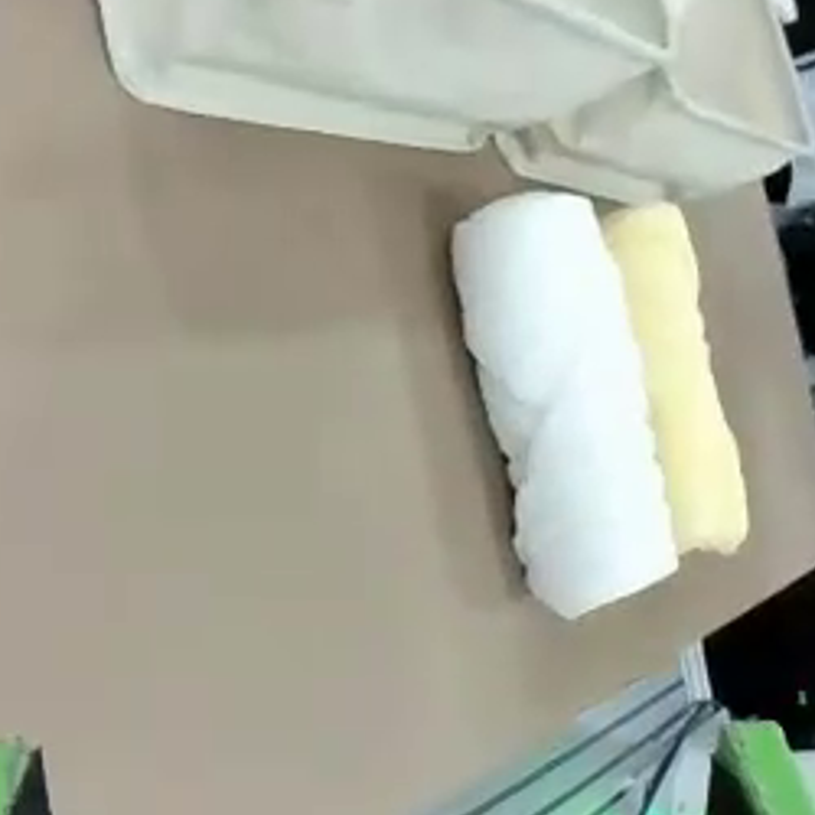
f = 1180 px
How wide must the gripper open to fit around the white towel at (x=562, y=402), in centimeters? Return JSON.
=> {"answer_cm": 8.1}
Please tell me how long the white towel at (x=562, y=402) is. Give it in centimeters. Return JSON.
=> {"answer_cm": 20.4}
